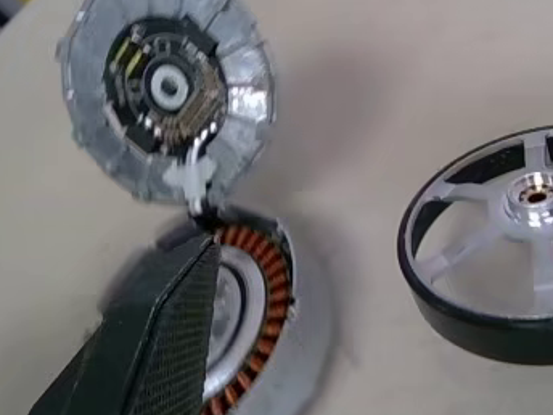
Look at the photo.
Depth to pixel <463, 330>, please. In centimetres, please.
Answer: 15.0 cm
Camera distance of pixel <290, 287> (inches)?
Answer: 7.9 in
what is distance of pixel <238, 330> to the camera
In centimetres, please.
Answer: 20.5 cm
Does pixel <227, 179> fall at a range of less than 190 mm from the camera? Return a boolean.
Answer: false
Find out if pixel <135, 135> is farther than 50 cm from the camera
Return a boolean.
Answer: false
